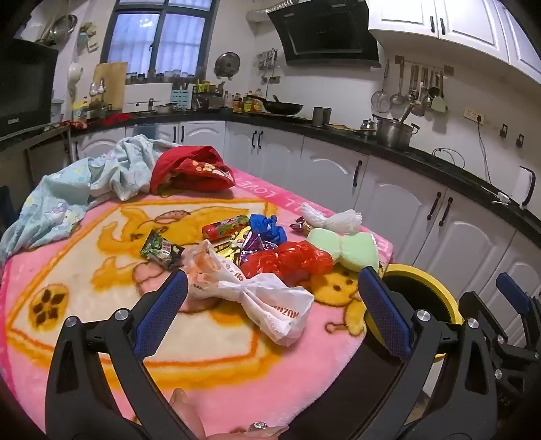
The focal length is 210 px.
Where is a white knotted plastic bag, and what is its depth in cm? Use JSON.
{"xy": [267, 298], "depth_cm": 21.8}
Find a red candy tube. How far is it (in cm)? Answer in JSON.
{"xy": [225, 227], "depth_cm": 36.7}
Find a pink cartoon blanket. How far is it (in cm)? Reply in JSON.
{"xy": [209, 368], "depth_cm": 16.6}
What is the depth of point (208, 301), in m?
0.248
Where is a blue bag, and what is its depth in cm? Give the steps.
Location: (267, 228)
Edge pixels: (250, 228), (284, 230)
Size in the image = √((284 - 250)² + (230 - 228)²) = 34 px
Physical size ≈ 6.5 cm
Depth = focal length × physical size / size in the image = 210 × 6.5 / 34 = 40.1 cm
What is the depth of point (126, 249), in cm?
29.7
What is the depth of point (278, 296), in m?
0.215
